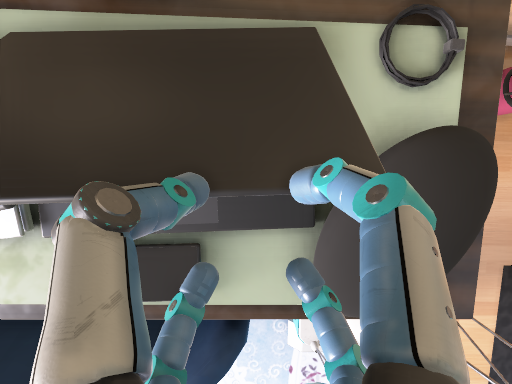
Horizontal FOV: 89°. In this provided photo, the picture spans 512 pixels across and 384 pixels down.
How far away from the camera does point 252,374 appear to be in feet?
3.795

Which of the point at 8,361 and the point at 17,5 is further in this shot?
the point at 8,361

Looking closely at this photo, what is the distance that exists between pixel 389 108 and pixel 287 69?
159mm

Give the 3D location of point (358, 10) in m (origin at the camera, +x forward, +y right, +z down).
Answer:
(0.297, 0.117, -0.207)

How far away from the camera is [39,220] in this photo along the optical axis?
310mm

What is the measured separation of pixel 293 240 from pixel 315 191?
0.234m

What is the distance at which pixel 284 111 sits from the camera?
0.182 metres

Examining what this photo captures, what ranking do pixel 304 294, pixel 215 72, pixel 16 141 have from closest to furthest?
pixel 304 294 → pixel 16 141 → pixel 215 72

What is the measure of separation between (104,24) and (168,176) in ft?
0.843

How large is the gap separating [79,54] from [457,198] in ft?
1.248

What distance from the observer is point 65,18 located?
0.286 meters

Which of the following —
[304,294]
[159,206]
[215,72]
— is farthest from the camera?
[215,72]

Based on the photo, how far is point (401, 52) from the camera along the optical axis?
302mm

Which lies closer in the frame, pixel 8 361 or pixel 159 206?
pixel 159 206

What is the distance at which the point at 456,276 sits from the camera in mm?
337

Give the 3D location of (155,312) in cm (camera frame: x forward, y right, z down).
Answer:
(33.0, -12.7, 15.2)

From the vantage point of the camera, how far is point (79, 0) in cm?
28.6

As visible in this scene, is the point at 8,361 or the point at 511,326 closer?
the point at 8,361

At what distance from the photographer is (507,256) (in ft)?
3.739

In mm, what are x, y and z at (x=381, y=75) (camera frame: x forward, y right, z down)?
(304, 146, -136)

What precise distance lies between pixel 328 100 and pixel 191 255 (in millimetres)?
228

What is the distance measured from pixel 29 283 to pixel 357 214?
407 mm

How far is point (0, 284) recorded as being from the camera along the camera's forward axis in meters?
0.317
